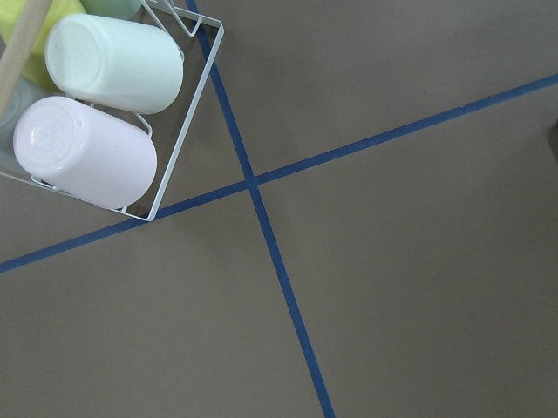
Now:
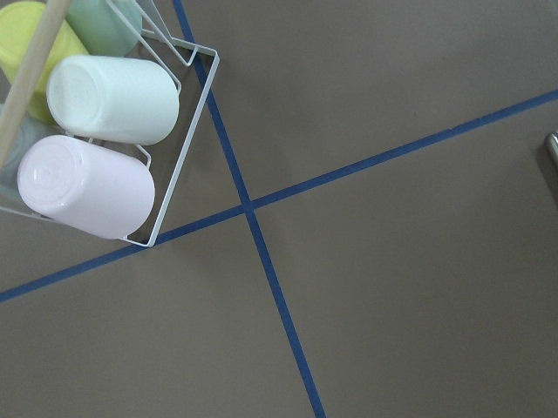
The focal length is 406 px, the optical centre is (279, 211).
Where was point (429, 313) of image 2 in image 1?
[434, 294]
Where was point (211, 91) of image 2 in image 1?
[215, 63]
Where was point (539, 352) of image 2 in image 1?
[545, 335]
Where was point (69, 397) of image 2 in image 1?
[66, 372]
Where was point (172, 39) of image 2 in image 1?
[175, 8]
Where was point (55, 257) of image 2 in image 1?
[53, 230]
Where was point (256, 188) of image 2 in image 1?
[261, 164]
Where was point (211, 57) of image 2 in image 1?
[215, 28]
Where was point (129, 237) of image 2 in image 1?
[129, 209]
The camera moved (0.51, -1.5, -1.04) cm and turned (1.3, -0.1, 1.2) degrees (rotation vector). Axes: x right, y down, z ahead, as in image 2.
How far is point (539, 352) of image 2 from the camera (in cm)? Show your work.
In image 1: (545, 335)
Lens distortion: small
Corrected for the turn = (545, 335) rotated by (-1.3, 0.1, -1.2) degrees = (551, 340)
Shift in x = 551 − 539 = 12 px
Pixels from centre = 551 − 279 = 272 px
Depth = (focal length × move right − pixels from centre × move ahead) / shift = (406 × 0.51 − 272 × (-1.04)) / 12 = (207.06 − (-282.88)) / 12 = 489.94 / 12 = 40.8 cm
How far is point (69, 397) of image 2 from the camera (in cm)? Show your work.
In image 1: (66, 372)
Lens distortion: small
Corrected for the turn = (66, 372) rotated by (-1.3, 0.1, -1.2) degrees = (68, 387)
Shift in y = 387 − 397 = -10 px
Pixels from centre = 387 − 211 = 176 px
Depth = (focal length × move down − pixels from centre × move ahead) / shift = (406 × (-1.5) − 176 × (-1.04)) / (-10) = (-609 − (-183.04)) / (-10) = -425.96 / (-10) = 42.6 cm
